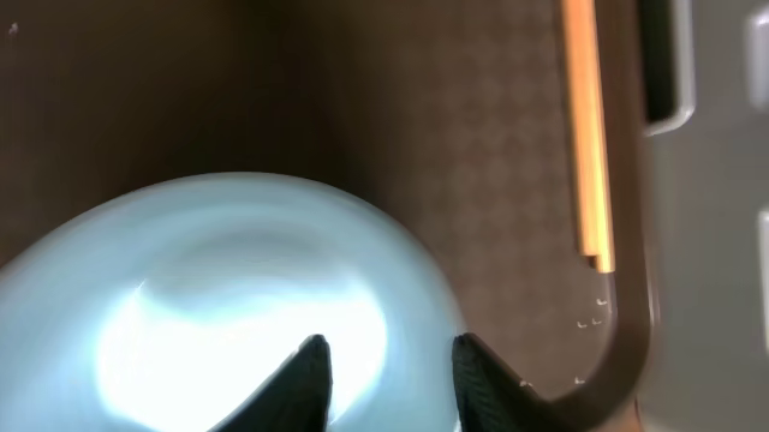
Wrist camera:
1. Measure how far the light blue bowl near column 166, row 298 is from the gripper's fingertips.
Measured at the fingertips, my distance to the light blue bowl near column 166, row 298 is 2.8 inches.
